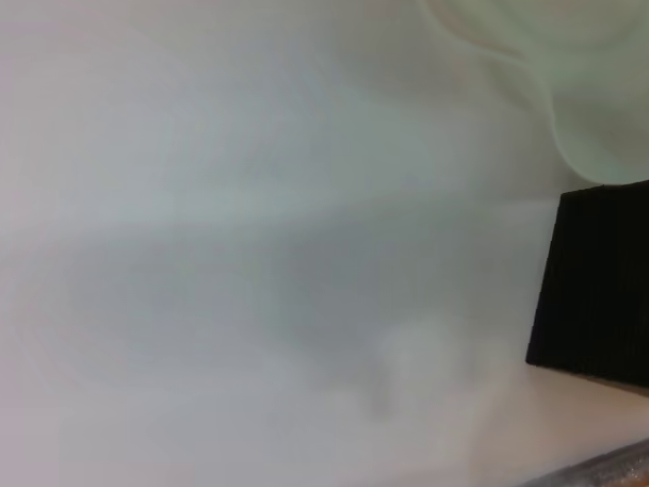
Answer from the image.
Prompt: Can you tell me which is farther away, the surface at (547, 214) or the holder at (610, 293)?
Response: surface at (547, 214)

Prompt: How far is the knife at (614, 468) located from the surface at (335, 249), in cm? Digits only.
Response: 14.5

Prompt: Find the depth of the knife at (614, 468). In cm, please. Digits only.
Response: 25.9

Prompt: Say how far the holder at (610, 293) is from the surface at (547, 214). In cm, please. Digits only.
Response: 5.1

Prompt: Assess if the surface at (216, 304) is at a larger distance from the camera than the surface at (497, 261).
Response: No

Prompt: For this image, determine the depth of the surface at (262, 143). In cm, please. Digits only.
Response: 22.5

